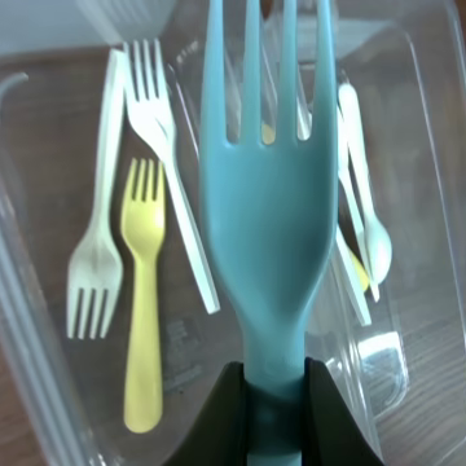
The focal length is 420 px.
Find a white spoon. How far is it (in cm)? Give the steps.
Pixel: (378, 241)
Opposite edges: (351, 86), (383, 279)
Size in pixels = sqrt((383 - 351)^2 + (279 - 86)^2) = 196 px
True size ≈ 15.8 cm
Distance = focal length * true size / size in pixels = 420 * 15.8 / 196 = 33.9 cm
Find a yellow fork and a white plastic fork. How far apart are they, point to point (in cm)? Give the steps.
Yellow fork: at (143, 205), depth ≈ 25.4 cm
White plastic fork: at (93, 269), depth ≈ 24.5 cm
Gap in the image plane ≈ 4.6 cm
Depth gap = 25.4 - 24.5 = 0.9 cm
Straight-line distance = sqrt(gap in the image plane^2 + depth gap^2) = sqrt(4.6^2 + 0.9^2) = 4.7 cm
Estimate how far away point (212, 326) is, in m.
0.281
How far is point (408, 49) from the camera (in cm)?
37.4
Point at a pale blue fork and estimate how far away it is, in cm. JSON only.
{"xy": [269, 183], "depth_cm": 8.9}
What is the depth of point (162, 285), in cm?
26.4
